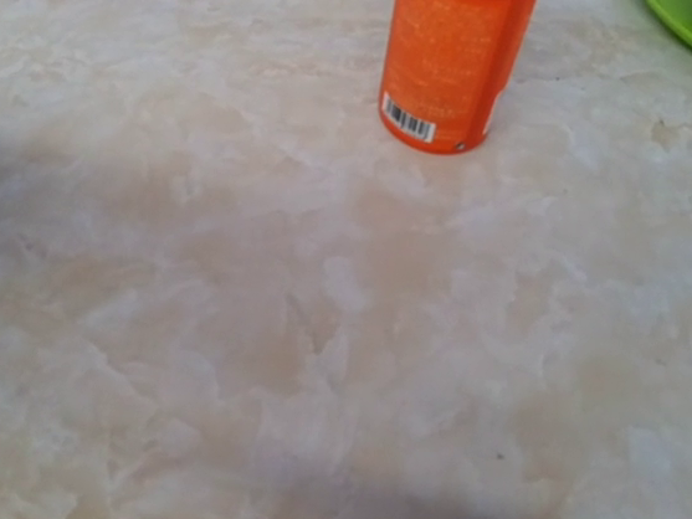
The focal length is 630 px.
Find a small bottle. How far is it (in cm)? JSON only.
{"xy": [452, 49], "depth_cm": 22.1}
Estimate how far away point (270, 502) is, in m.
0.199
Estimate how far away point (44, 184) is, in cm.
26.2
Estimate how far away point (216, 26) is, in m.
0.314
